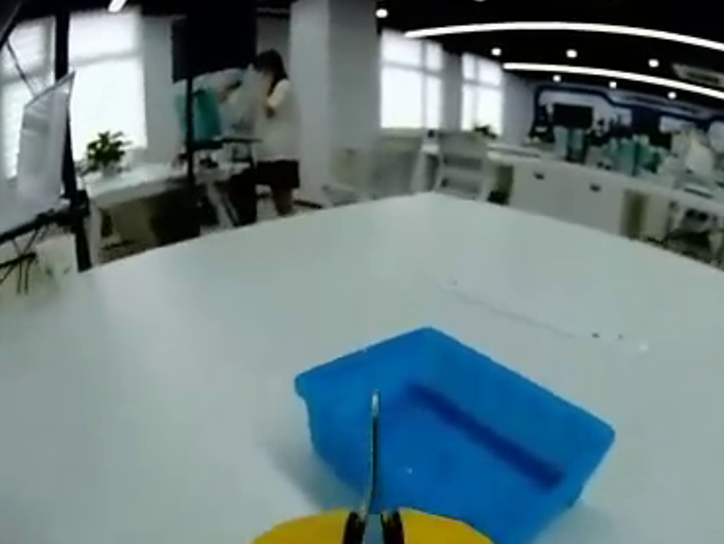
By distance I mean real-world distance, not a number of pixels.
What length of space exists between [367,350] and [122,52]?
4.613 metres

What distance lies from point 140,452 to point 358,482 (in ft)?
0.522

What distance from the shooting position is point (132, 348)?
37.9 cm

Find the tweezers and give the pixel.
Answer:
[373,456]

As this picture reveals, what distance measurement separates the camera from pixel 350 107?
13.597ft

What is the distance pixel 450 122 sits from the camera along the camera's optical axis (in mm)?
5535

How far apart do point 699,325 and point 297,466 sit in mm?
535

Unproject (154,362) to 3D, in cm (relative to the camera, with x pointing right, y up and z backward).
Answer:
(-20.1, -8.3, -35.8)

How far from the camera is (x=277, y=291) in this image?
1.687ft

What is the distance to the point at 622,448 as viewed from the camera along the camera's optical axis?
0.243 metres

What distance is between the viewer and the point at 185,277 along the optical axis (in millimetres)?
564

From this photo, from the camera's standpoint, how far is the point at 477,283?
0.542m

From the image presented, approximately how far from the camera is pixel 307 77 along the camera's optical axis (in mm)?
4011

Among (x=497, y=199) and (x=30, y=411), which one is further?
(x=497, y=199)

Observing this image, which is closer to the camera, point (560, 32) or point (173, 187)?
point (173, 187)

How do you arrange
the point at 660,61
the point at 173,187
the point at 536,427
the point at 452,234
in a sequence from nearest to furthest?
the point at 536,427 → the point at 452,234 → the point at 173,187 → the point at 660,61

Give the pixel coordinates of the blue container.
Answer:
(454, 427)

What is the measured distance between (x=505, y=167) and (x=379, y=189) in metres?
0.968

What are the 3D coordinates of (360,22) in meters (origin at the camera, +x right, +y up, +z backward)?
(-0.032, 2.663, -3.852)
